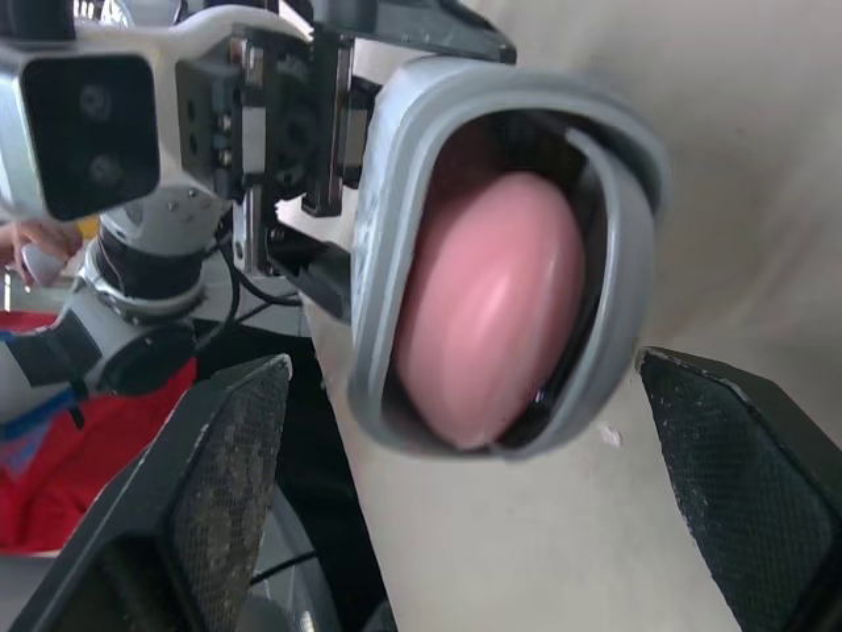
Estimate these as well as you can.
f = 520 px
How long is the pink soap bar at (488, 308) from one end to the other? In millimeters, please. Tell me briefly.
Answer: The overall length of the pink soap bar at (488, 308) works out to 43 millimetres.
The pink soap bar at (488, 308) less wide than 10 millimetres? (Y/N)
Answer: N
